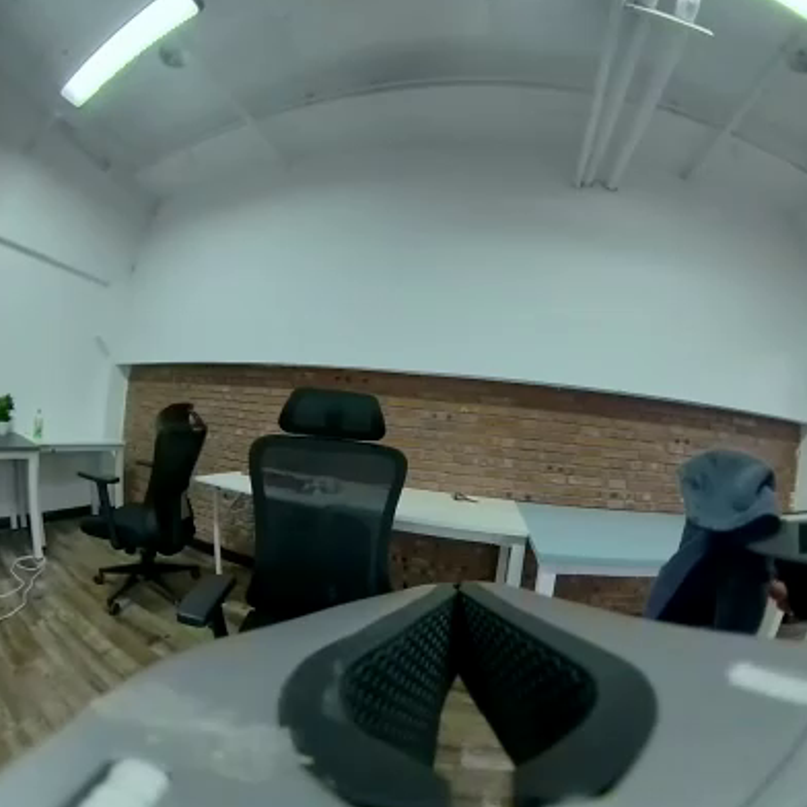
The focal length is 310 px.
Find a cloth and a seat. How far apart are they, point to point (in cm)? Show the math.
Cloth: pixel (717, 534), depth ~ 15.5 cm
Seat: pixel (328, 488), depth ~ 94.7 cm
Difference across the image ~ 56.1 cm
Depth difference = 94.7 - 15.5 = 79.2 cm
Distance = sqrt(difference across the image**2 + depth difference**2) = sqrt(56.1**2 + 79.2**2) = 97.1 cm
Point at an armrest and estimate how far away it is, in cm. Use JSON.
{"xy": [200, 606], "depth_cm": 52.3}
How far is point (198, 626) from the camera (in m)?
0.473
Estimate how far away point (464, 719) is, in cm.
95.7
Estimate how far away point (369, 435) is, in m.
1.023
